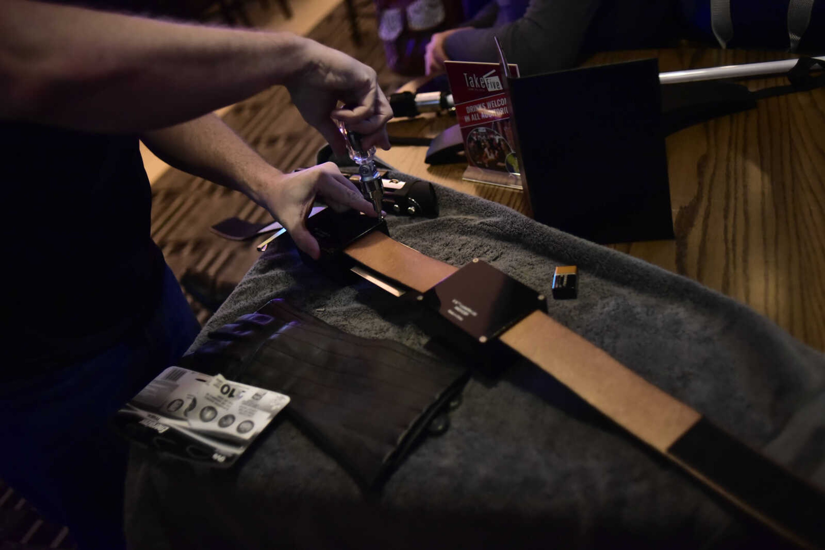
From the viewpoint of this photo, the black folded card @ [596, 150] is seventy-three centimetres away.
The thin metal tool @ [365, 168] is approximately two centimetres in width.
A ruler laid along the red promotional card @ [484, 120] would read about seventeen centimetres.
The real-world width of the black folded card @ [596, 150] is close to twenty centimetres.
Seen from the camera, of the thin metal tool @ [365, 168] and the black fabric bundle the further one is the thin metal tool.
